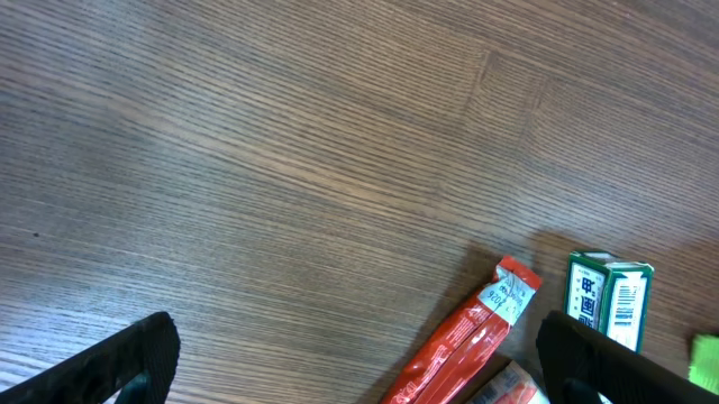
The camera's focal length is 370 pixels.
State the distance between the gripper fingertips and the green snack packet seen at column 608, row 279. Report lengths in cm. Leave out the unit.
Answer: 15.7
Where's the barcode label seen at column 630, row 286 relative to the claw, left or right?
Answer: right
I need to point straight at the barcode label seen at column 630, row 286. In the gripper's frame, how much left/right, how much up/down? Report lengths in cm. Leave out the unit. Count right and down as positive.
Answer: (14.0, 4.9)
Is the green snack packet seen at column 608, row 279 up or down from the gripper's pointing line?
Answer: down
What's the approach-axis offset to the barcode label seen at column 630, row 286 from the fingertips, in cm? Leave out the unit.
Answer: 7.8
